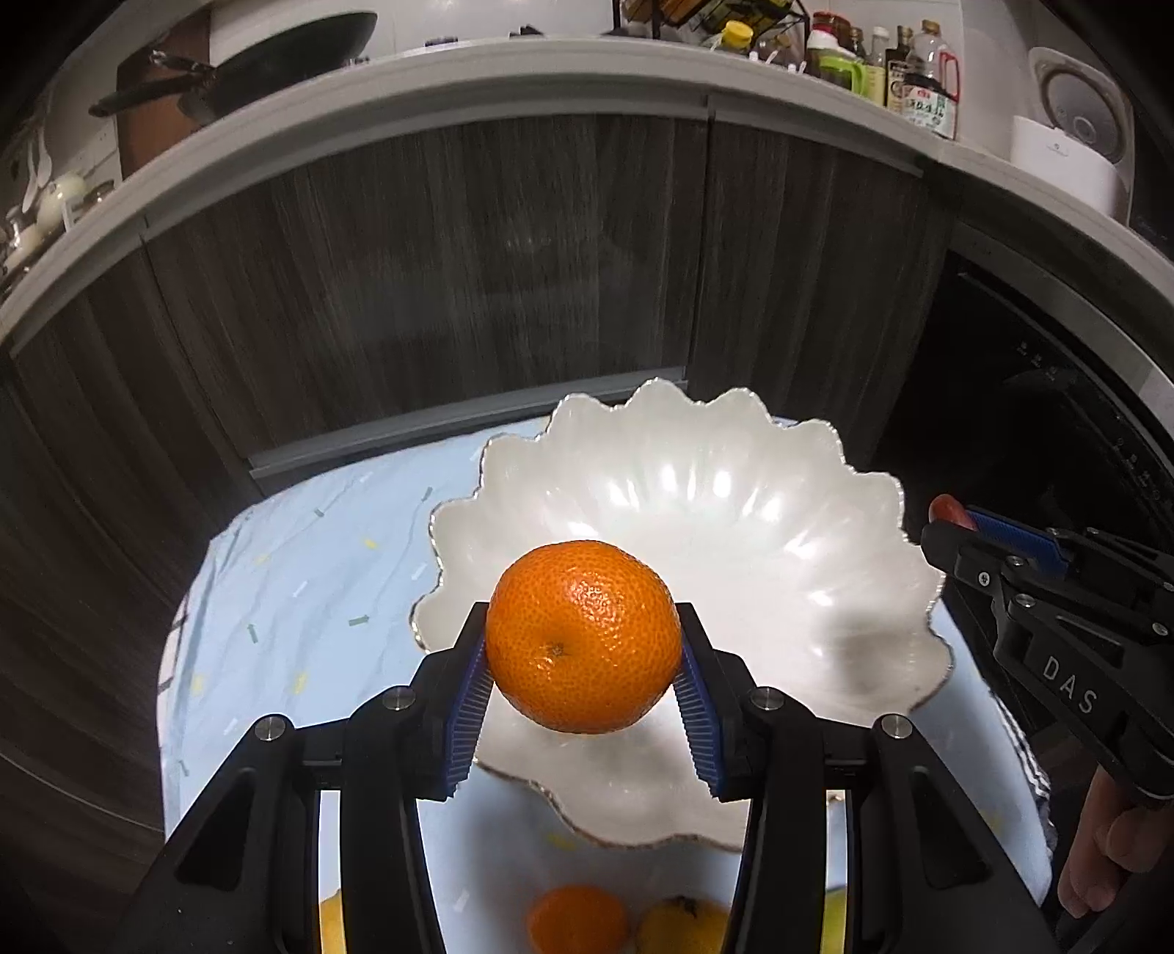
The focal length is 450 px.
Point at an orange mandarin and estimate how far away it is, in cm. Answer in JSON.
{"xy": [583, 635], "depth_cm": 8.7}
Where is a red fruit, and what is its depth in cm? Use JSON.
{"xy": [946, 508], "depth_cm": 13.7}
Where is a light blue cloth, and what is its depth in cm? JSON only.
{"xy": [293, 572], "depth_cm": 28.1}
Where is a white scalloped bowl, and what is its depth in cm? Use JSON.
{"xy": [734, 499], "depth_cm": 30.0}
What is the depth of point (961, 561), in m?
0.115
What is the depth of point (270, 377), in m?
0.397
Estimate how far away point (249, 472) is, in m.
0.470
